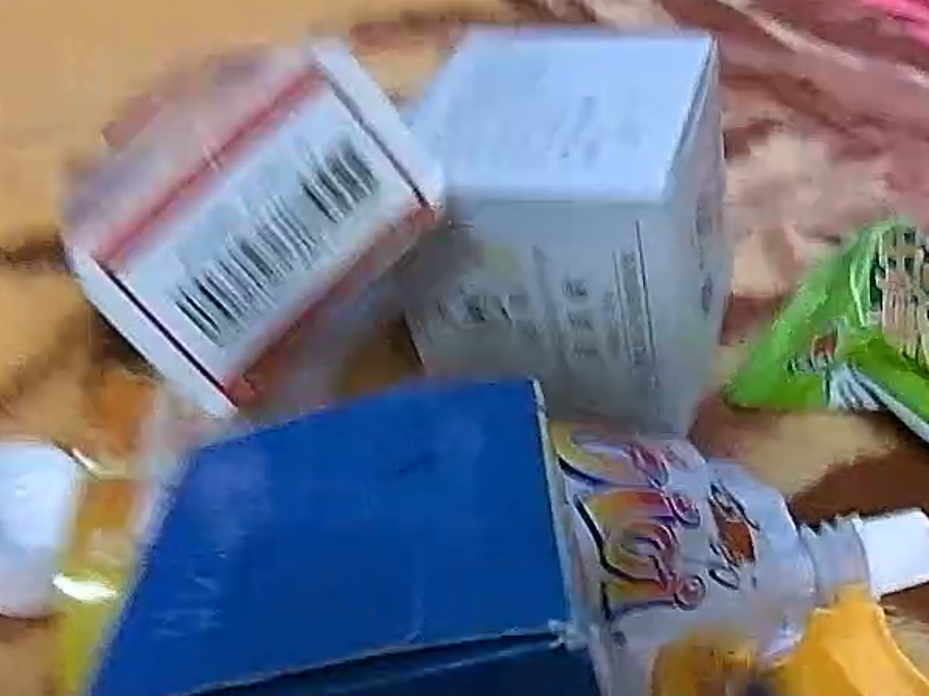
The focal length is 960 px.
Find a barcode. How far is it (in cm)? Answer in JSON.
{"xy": [261, 235], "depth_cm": 12.8}
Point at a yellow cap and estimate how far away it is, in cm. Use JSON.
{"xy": [870, 682], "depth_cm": 15.2}
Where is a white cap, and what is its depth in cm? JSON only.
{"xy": [8, 519], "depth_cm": 16.6}
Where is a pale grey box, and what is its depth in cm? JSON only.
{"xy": [575, 216], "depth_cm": 16.2}
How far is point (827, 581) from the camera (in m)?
0.17
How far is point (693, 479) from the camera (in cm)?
17.4
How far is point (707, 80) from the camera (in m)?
0.18
